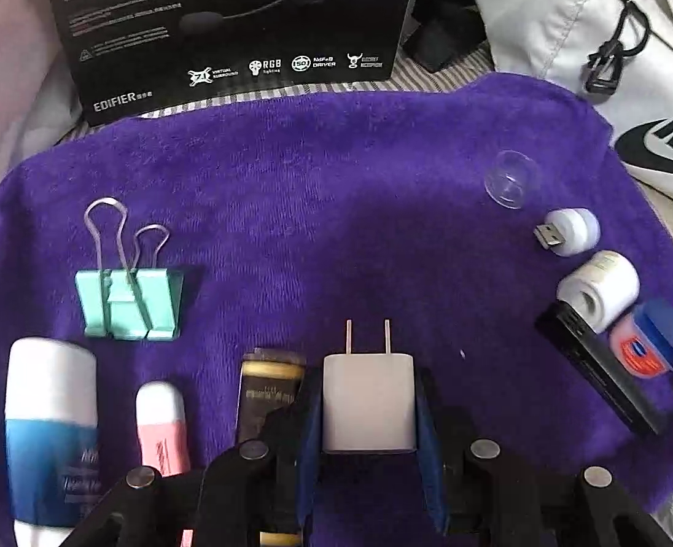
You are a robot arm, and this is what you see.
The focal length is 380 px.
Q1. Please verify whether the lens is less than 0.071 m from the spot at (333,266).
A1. nope

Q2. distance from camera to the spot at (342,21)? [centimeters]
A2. 19 cm.

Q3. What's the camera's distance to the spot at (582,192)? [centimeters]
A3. The depth is 19 cm.

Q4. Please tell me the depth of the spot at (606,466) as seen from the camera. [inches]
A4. Roughly 5 in from the viewpoint.

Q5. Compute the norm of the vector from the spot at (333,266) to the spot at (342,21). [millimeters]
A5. 152 mm

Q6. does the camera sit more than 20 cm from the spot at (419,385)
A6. nope

